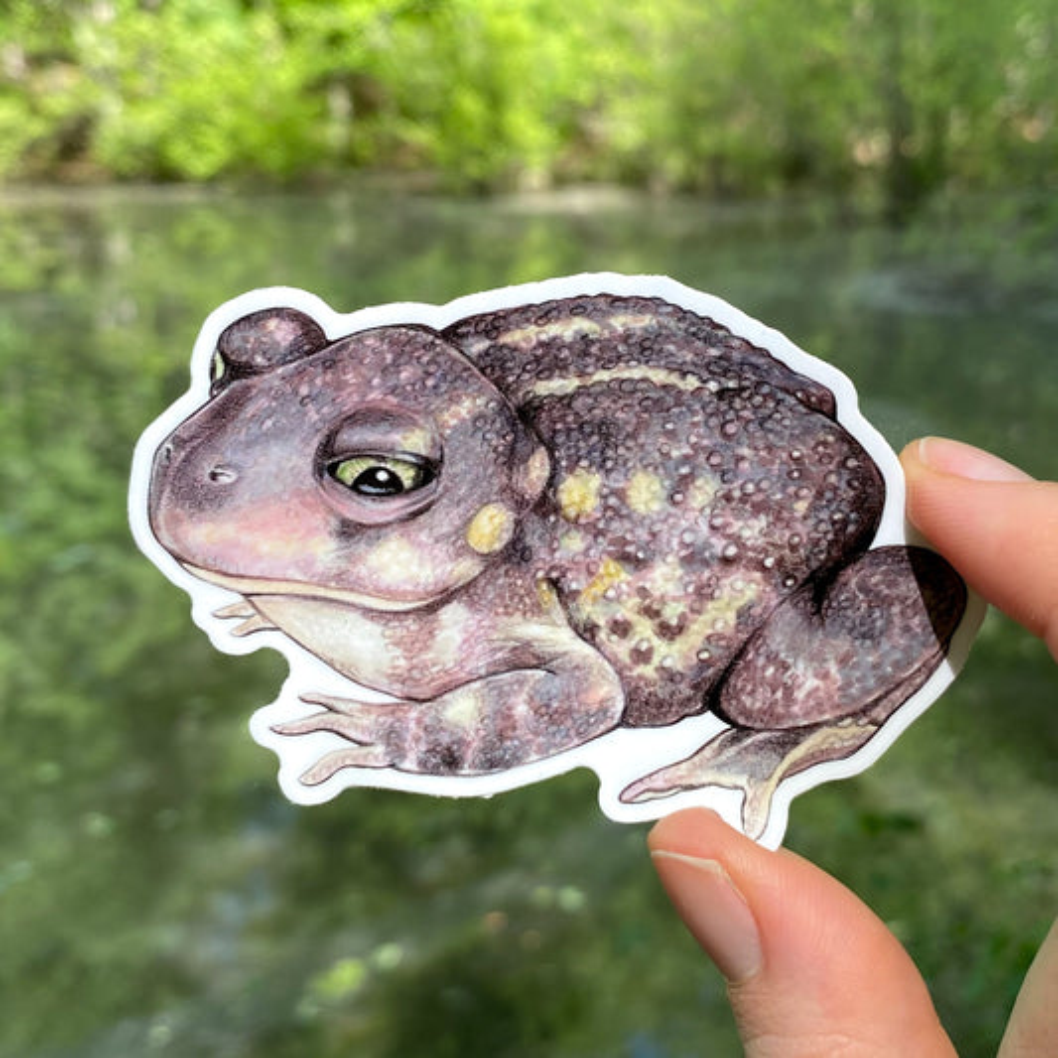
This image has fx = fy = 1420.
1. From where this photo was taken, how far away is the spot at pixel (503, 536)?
approximately 5.0 inches
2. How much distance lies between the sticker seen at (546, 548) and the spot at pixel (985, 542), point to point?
approximately 1.5 inches
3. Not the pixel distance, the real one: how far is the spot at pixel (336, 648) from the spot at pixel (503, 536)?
approximately 0.7 inches
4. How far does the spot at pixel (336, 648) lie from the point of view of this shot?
approximately 5.1 inches
